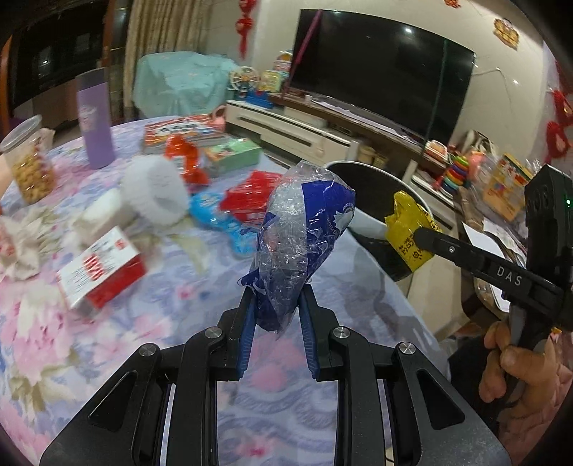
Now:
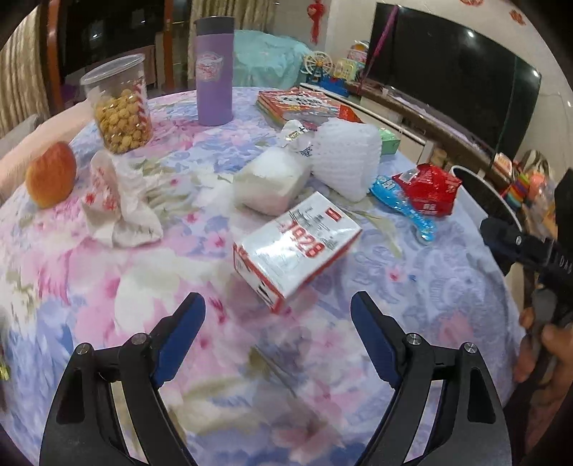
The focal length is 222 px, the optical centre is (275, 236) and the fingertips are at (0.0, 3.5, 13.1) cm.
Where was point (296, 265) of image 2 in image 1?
[83, 287]
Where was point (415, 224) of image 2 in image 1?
[232, 238]
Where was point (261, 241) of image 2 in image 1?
[69, 271]
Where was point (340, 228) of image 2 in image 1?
[121, 255]
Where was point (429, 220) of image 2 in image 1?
[249, 231]
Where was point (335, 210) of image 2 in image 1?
[121, 241]
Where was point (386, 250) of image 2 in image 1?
[191, 268]
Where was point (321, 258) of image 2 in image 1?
[99, 280]
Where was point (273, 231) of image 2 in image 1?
[78, 263]
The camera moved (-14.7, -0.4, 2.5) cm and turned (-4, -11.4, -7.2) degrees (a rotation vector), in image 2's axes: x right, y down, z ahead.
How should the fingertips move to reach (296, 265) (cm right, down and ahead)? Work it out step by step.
Same point in image 1: (83, 287)
Lens distortion: too large to triangulate
Estimated depth ≈ 13.3 cm
Right of the camera = (x - centre x) * depth / focal length = (296 - 275) * 13.3 / 222 = 1.3 cm
Down from the camera = (y - centre y) * depth / focal length = (265 - 236) * 13.3 / 222 = 1.7 cm
Offset = (right, down, depth) - fingertips = (1.3, 1.7, 13.3) - (0.0, 3.5, 13.1) = (1.3, -1.8, 0.2) cm
Between the fingers? maybe
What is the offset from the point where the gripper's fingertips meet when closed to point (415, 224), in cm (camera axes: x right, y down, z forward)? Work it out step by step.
Same point in image 1: (232, 238)
Lens distortion: too large to triangulate
Estimated depth ≈ 20.5 cm
Right of the camera ≈ 15.1 cm
Down from the camera ≈ -1.2 cm
Offset = (right, down, depth) - fingertips = (15.1, -1.2, 20.5) - (0.0, 3.5, 13.1) = (15.1, -4.7, 7.4) cm
Between the fingers? no
